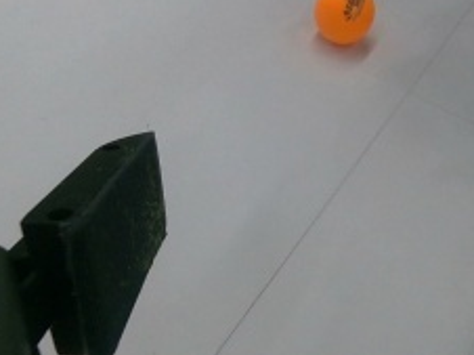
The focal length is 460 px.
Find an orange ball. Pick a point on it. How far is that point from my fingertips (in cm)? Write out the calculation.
Where the fingertips would meet: pixel (317, 181), depth ≈ 10.8 cm
Orange ball: pixel (345, 3), depth ≈ 28.6 cm
Ahead = object depth - fingertip depth = 28.6 - 10.8 = 17.8 cm
Right of the fingertips ≈ 2.5 cm
Down from the fingertips ≈ -12.0 cm
Straight-line distance = sqrt(ahead^2 + right^2 + down^2) = sqrt(17.8^2 + 2.5^2 + (-12.0)^2) = 21.6 cm
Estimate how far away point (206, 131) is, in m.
0.260
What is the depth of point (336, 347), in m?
0.196
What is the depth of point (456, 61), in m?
0.320
